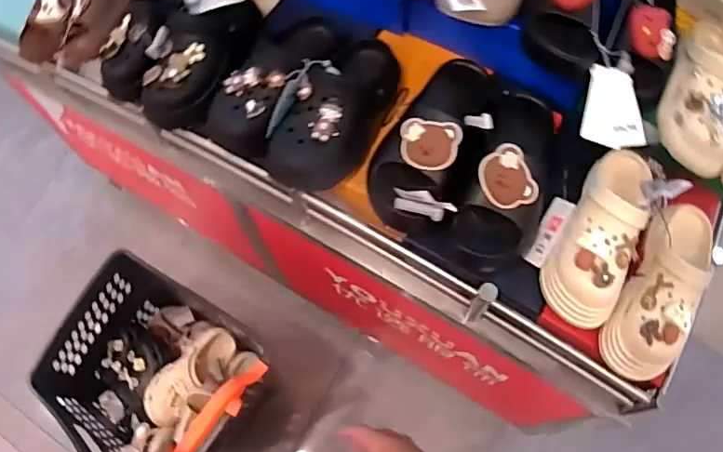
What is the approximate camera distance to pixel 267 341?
1.689 meters

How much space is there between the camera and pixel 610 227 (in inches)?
25.83

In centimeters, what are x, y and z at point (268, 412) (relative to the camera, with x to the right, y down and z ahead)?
(-25.6, 52.8, 154.7)

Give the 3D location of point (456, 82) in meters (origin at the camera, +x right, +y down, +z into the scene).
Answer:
(0.134, -0.197, 0.766)

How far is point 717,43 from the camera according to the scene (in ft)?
2.276

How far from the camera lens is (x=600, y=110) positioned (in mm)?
674

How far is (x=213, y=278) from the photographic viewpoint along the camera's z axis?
178.4 centimetres

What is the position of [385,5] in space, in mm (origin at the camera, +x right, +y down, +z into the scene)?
(46, -342, 845)

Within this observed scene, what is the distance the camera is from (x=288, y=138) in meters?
0.744

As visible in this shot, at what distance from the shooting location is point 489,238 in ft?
2.346

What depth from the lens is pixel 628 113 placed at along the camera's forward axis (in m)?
0.672

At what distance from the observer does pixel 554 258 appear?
0.701 metres
